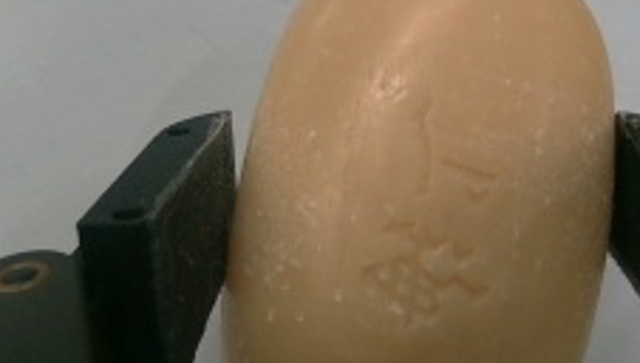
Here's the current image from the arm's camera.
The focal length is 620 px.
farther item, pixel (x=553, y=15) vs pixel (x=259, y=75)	Pixel (x=259, y=75)
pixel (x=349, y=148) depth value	8.2 cm
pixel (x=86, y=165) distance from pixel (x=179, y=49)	3.3 cm
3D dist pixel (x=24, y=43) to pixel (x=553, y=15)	11.7 cm
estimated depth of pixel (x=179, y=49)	14.4 cm
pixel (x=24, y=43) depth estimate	14.6 cm
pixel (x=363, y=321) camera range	8.2 cm
